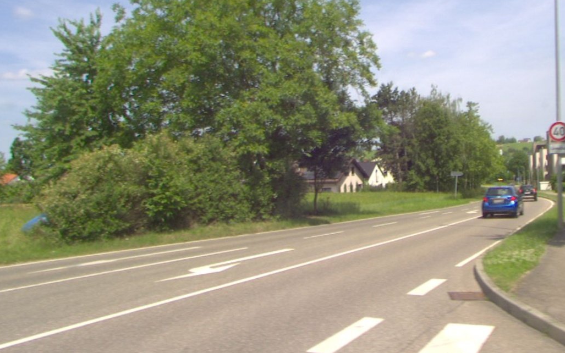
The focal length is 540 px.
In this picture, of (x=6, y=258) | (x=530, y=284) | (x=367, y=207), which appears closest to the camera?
(x=530, y=284)

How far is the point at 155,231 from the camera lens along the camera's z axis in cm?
1722

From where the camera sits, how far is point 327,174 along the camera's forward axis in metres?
27.8

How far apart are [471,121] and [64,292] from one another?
69747 mm

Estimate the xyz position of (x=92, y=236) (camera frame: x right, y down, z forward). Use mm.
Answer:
(-4975, 1536, 14968)

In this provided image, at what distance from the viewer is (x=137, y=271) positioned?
10.3 metres

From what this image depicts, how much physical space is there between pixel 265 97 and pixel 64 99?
29.5ft

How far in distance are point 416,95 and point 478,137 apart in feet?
33.3

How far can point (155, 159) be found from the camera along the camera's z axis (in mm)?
17190

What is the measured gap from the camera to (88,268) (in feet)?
36.2

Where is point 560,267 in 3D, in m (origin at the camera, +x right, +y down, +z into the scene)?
(4.63, 1.46, 8.53)

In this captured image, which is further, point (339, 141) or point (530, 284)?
point (339, 141)

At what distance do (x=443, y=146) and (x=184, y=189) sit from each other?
52.2 meters

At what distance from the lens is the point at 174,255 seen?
12980 millimetres

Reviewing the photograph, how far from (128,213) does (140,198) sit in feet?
2.43

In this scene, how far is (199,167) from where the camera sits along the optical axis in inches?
768

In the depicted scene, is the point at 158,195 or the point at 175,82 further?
the point at 175,82

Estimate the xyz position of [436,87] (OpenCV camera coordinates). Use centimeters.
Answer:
(2018, -1116, 6898)

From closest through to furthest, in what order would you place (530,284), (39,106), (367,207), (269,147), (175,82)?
(530,284), (175,82), (269,147), (39,106), (367,207)

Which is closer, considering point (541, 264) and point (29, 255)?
point (541, 264)

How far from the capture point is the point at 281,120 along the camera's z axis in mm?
21135

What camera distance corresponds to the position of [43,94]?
26168mm

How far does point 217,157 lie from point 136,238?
528 centimetres
